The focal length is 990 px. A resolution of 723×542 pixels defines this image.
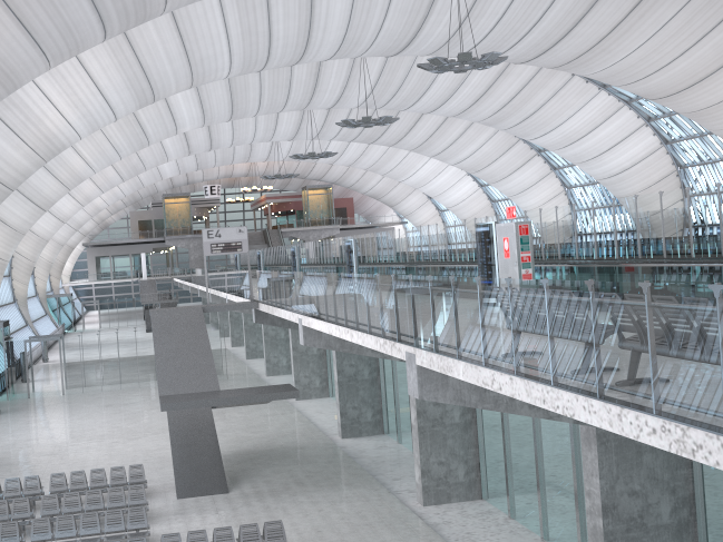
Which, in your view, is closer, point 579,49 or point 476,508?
point 476,508

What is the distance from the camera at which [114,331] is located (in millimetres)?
54413

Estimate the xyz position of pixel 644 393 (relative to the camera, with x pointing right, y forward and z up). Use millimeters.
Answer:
(2267, 8052, -982)

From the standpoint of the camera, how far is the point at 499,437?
2394 centimetres

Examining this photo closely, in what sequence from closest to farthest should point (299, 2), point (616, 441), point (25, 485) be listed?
1. point (616, 441)
2. point (25, 485)
3. point (299, 2)

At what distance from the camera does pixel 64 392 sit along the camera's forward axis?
5134cm

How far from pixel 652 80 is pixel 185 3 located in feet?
101

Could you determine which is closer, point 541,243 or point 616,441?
point 616,441

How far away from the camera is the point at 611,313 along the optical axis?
849 cm

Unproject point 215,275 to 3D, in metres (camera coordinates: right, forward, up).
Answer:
(-7.29, 49.09, -0.22)

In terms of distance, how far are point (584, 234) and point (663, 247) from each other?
348cm

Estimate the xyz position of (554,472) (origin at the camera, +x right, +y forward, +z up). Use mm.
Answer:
(4018, 20925, -4210)

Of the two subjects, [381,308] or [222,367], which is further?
[222,367]

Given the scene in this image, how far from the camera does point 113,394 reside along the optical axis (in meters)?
50.2

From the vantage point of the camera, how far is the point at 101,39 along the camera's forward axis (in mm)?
31664

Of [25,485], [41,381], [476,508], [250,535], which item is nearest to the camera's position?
[250,535]

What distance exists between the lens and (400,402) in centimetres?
3281

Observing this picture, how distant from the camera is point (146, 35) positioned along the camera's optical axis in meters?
43.1

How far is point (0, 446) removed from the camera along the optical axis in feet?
122

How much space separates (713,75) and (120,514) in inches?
1634

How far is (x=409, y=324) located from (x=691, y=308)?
7.64m

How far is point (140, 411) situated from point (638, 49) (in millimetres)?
31055

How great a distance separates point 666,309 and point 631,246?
13643 millimetres
